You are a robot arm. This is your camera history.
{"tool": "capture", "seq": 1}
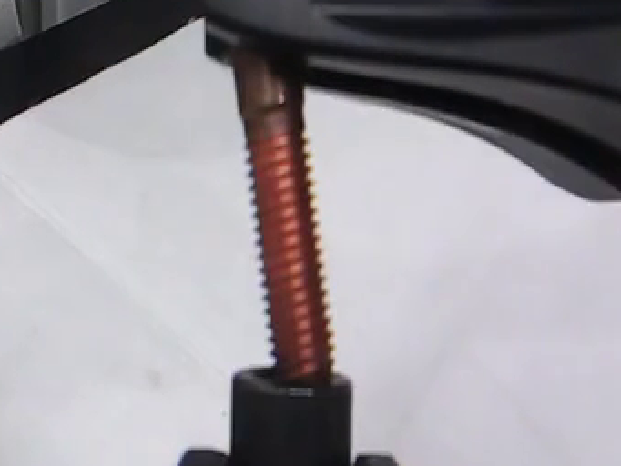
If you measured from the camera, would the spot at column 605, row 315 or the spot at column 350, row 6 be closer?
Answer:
the spot at column 350, row 6
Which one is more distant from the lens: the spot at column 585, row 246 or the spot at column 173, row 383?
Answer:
the spot at column 585, row 246
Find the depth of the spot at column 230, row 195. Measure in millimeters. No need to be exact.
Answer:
451 millimeters
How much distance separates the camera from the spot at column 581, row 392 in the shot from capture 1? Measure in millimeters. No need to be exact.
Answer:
408 millimeters
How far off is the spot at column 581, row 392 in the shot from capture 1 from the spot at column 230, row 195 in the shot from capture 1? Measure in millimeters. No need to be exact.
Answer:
190 millimeters
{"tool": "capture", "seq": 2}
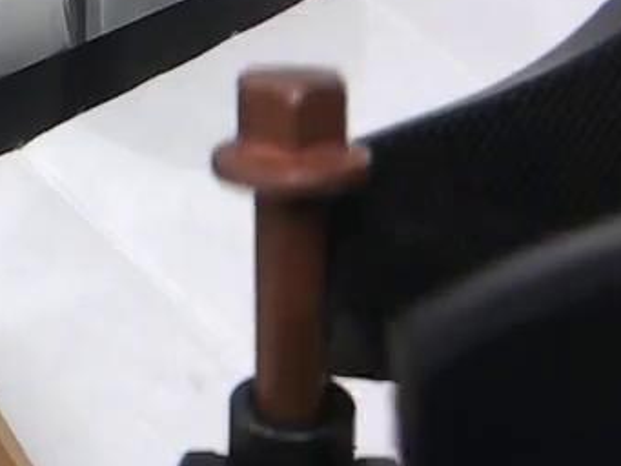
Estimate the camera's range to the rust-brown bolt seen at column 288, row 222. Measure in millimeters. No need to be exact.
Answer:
94 millimeters
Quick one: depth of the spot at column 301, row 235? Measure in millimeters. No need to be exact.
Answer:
95 millimeters
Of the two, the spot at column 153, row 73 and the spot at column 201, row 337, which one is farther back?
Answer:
the spot at column 153, row 73
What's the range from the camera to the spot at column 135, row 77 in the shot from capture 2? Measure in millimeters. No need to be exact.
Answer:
511 millimeters
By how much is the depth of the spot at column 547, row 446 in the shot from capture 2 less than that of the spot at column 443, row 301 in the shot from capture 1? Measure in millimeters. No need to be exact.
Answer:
349 millimeters
